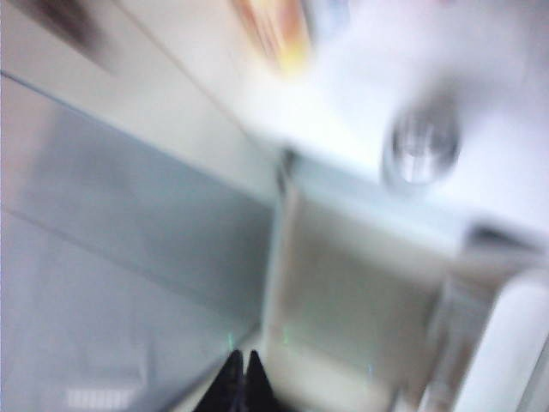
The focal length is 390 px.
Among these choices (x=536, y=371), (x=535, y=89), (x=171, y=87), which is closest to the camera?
(x=171, y=87)

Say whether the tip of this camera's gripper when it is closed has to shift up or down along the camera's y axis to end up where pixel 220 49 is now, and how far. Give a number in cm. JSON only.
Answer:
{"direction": "up", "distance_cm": 18.9}

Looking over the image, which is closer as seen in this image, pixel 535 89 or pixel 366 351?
pixel 535 89

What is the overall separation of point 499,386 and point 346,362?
0.899ft

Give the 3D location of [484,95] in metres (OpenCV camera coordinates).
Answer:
(0.222, -0.118, 0.425)

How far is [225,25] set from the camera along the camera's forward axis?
0.38 m

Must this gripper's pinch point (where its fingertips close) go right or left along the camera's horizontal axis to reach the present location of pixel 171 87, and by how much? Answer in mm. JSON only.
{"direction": "left", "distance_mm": 81}

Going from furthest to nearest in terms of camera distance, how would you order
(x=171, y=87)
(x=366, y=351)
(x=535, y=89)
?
(x=366, y=351), (x=535, y=89), (x=171, y=87)

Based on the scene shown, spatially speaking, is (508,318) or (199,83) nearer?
(199,83)

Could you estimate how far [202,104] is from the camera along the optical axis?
0.38 m

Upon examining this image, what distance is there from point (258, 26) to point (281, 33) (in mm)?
25

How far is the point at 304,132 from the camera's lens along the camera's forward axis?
463 millimetres

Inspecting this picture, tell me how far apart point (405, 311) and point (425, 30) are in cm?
46.6

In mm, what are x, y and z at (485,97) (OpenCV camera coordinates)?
(223, -116, 424)

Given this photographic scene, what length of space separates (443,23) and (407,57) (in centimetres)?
5.2

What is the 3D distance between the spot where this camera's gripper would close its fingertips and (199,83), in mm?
314

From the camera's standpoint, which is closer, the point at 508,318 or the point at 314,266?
the point at 508,318

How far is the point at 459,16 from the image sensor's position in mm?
433

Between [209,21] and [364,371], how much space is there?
62.2 centimetres

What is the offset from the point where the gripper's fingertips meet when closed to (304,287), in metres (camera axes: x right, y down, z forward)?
(0.055, 0.117, 0.638)

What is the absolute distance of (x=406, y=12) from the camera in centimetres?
44.5

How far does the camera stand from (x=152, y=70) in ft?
0.98

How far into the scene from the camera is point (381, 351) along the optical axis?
701 mm

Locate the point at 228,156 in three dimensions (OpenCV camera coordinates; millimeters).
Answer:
(-62, -59, 472)

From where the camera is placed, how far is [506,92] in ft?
1.38

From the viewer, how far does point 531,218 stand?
0.41m

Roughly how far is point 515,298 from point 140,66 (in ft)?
1.66
